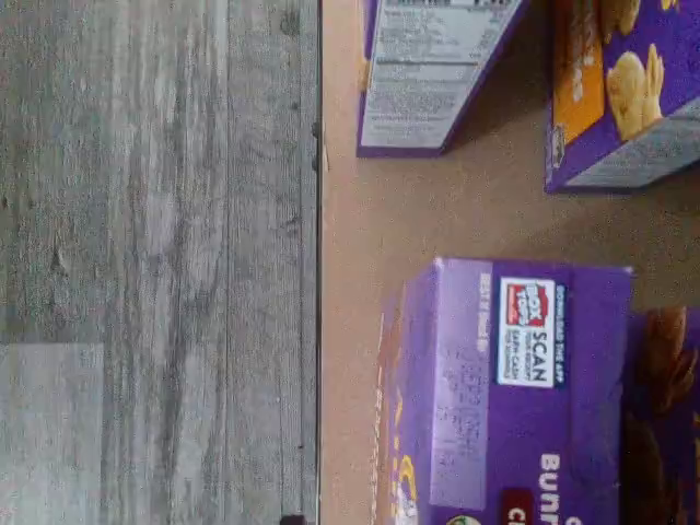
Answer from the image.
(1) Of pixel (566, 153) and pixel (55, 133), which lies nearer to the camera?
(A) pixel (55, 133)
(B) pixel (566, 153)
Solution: B
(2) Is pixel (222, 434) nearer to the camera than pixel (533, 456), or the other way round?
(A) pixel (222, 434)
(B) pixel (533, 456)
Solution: B
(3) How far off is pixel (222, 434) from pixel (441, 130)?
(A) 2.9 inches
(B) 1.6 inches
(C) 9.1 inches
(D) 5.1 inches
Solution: C
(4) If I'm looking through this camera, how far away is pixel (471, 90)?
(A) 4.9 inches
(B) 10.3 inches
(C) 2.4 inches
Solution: B
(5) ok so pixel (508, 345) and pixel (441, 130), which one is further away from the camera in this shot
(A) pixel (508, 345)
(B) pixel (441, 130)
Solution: B
